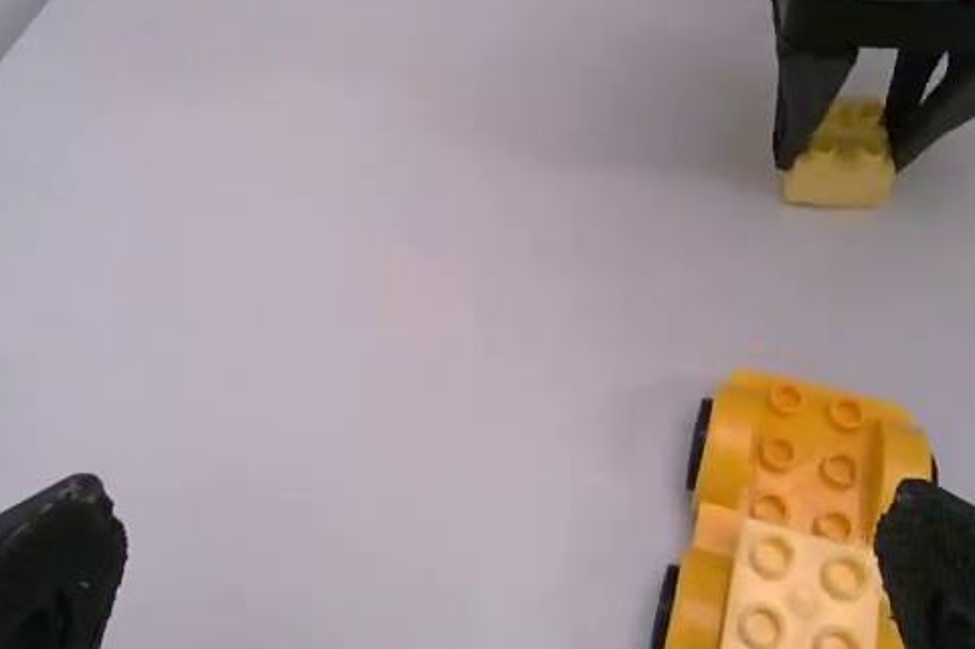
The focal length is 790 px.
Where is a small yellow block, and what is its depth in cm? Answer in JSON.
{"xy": [838, 176], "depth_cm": 26.5}
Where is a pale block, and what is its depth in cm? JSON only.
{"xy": [798, 633], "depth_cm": 17.3}
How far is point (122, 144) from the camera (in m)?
0.345
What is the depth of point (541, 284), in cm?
27.8
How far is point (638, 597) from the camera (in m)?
0.218
